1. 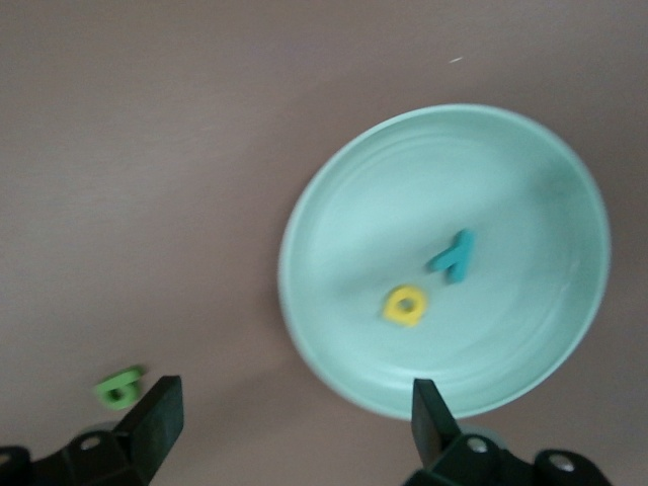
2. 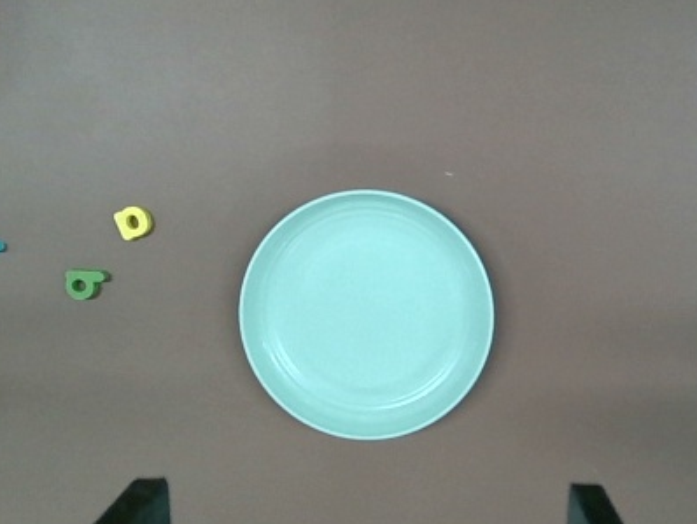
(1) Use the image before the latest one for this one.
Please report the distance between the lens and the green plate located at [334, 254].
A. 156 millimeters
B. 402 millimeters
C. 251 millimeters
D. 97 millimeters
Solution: C
